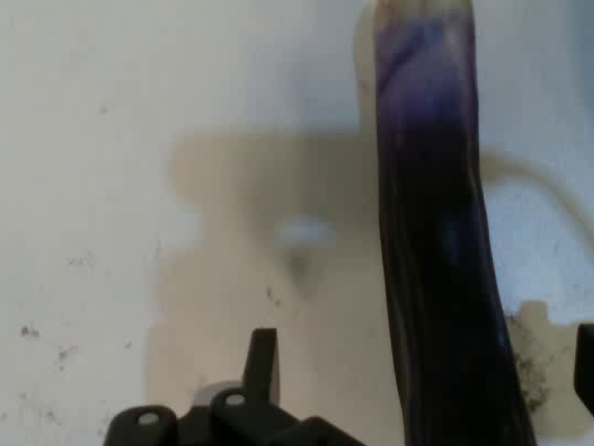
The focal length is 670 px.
Input: Tell me the distance from the viewpoint to the eggplant at 434,241. A rough figure will do.
Output: 0.19 m
Input: How distant is the eggplant at 434,241 from the spot at 290,176? A rough figure will do.
Output: 0.06 m
Input: Tell me by how much the spot at 234,370 is farther from the camera than the spot at 461,221. A rough figure will do.
Output: 0.04 m
Input: Depth reading at the spot at 290,176? A rough figure will do.
Output: 0.22 m
